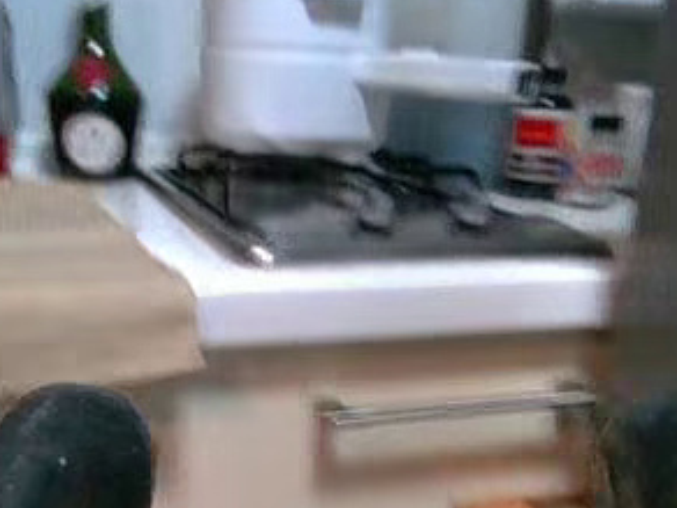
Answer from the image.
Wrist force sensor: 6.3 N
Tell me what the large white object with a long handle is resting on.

It is resting on the stovetop.

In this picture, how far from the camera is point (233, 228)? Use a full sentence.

From where the picture was taken, point (233, 228) is about 69.4 centimetres away.

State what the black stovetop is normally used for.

Cooking food

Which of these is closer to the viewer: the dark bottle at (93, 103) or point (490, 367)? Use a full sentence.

From the camera's viewpoint, the closer of the dark bottle at (93, 103) and point (490, 367) is point (490, 367).

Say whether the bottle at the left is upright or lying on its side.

The bottle is upright.

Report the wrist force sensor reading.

The wrist force sensor reads 6.3 N.

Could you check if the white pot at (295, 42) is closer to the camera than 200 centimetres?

Yep

